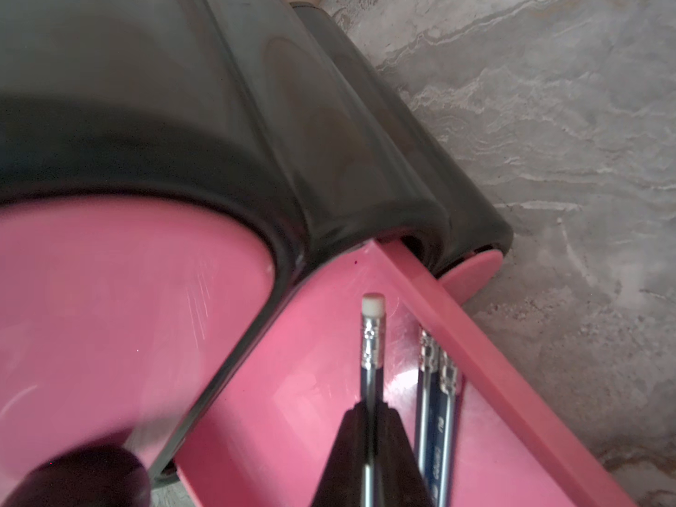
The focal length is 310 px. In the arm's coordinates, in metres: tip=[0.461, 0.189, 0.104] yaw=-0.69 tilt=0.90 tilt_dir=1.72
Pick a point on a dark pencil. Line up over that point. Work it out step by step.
Dark pencil: at (373, 345)
Spot straight below the gripper: (495, 365)
Error right in the image ≈ 0.006 m (measured parallel to the ground, though from here the point appears left of the landing spot)
Error up in the image ≈ 0.024 m
Image right, in the arm's axes = (cos(yaw), sin(yaw)) = (cos(-0.69), sin(-0.69)) = (0.771, -0.637)
Image up, in the arm's axes = (-sin(yaw), cos(yaw)) = (0.637, 0.771)
Move = error right × image right + error up × image up = 0.006 × (0.771, -0.637) + 0.024 × (0.637, 0.771) = (0.020, 0.015) m
Goal = tip + move = (0.461, 0.189) + (0.020, 0.015) = (0.481, 0.204) m
Length of the move = √(0.020² + 0.015²) = 0.025 m
Lined up before moving (within 0.02 m)? 0.025 ≥ 0.02, so no
